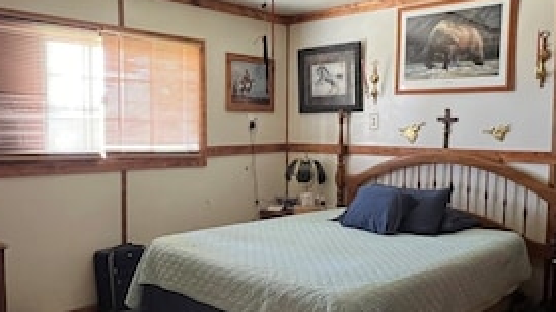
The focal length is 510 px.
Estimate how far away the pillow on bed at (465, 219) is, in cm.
370.3
